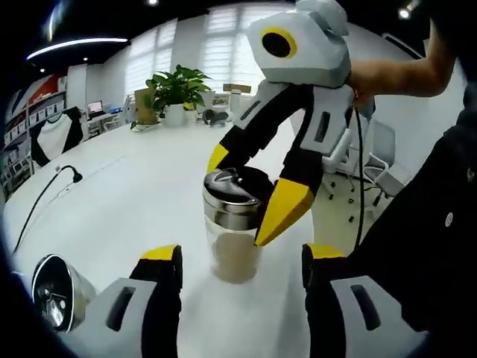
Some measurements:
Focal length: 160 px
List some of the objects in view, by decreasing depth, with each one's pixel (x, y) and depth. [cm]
office chair: [121, 119], 186.3 cm
cardboard box: [226, 87], 156.1 cm
green potted plant: [172, 92], 67.9 cm

